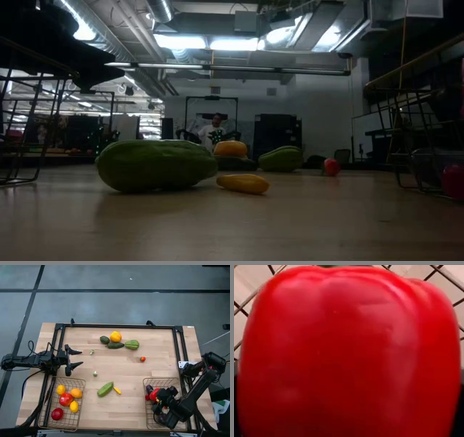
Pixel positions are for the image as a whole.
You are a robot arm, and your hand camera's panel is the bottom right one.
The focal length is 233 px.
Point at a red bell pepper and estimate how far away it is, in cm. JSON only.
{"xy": [350, 353], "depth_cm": 6.2}
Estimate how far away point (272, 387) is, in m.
0.07
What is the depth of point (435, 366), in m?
0.06
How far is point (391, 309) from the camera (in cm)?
6.2
